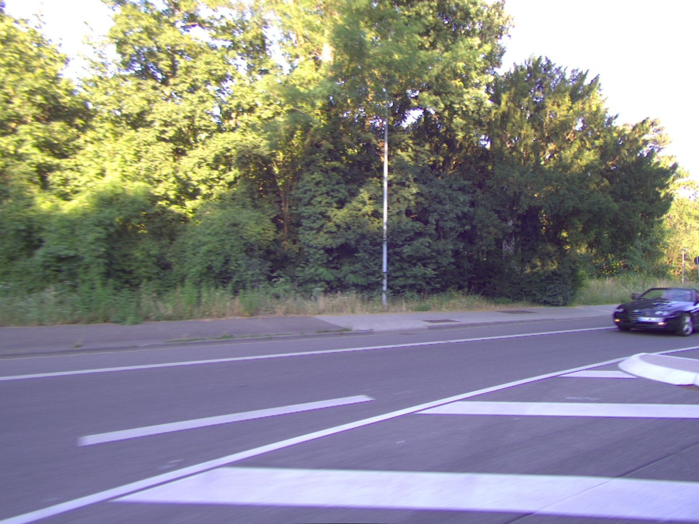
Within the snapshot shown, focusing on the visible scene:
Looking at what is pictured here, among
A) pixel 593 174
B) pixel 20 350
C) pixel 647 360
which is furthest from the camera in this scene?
pixel 593 174

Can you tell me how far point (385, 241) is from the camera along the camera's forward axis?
57.4 ft

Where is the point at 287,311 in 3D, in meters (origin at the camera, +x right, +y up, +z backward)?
(-2.10, -1.62, -14.46)

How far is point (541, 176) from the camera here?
57.6 feet

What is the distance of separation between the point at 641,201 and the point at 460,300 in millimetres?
8945

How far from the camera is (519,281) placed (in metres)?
20.6

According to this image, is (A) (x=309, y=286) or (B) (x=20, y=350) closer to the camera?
(B) (x=20, y=350)

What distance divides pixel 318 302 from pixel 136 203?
6750mm

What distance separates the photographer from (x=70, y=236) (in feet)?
41.1

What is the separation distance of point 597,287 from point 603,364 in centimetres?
2334

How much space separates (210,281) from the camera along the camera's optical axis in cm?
1401

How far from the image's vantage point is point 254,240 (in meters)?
16.0

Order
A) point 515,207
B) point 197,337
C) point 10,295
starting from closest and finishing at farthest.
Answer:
1. point 197,337
2. point 10,295
3. point 515,207

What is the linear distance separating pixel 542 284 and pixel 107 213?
60.2 ft

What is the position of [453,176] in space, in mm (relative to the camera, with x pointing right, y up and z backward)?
(5355, 4244, -22214)

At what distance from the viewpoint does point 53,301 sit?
446 inches

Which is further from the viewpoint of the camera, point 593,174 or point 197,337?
point 593,174

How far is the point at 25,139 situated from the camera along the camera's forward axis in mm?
16268

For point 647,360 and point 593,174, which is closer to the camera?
point 647,360

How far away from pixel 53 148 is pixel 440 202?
15795 millimetres

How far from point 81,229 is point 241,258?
15.9ft

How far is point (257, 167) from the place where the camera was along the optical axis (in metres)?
21.9

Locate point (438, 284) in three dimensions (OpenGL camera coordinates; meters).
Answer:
(4.23, -1.01, -20.48)
